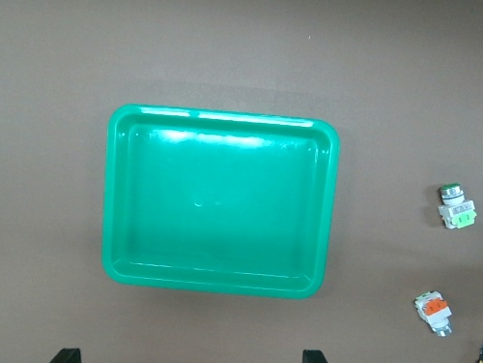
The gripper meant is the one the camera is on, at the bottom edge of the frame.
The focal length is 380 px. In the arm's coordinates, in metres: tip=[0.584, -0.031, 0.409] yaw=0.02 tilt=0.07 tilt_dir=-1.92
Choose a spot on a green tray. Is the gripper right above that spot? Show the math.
Green tray: pixel (213, 202)
Spot straight below the gripper: (217, 214)
Offset right in the image ~ -0.005 m
Offset up in the image ~ 0.019 m
Image right, in the arm's axes = (cos(yaw), sin(yaw)) = (cos(0.02), sin(0.02)) = (1.000, 0.020)
Image up, in the arm's axes = (-sin(yaw), cos(yaw)) = (-0.020, 1.000)
Move = offset right * image right + offset up * image up = -0.005 * (1.000, 0.020) + 0.019 * (-0.020, 1.000) = (-0.005, 0.019) m
Target = tip + move = (0.584, -0.031) + (-0.005, 0.019) = (0.579, -0.012) m
Length of the move = sqrt((-0.005)**2 + 0.019**2) = 0.01965 m
Lined up (within 0.02 m)? 0.01965 < 0.02, so yes
